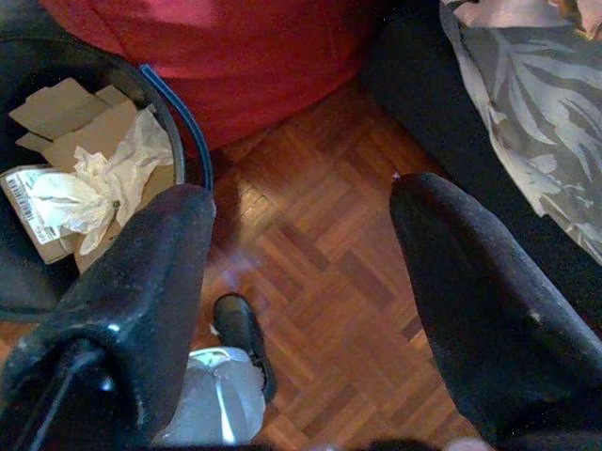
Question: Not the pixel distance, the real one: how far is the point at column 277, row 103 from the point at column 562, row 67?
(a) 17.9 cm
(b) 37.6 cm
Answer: b

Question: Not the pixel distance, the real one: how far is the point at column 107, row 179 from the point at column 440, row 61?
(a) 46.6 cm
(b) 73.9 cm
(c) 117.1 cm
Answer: a

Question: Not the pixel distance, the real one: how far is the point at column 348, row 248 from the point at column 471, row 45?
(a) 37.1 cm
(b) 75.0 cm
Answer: a

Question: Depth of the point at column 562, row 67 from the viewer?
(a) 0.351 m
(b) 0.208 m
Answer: a

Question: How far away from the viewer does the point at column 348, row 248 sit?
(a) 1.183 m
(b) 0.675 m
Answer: b

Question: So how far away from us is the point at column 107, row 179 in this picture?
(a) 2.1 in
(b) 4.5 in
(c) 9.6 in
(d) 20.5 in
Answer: d

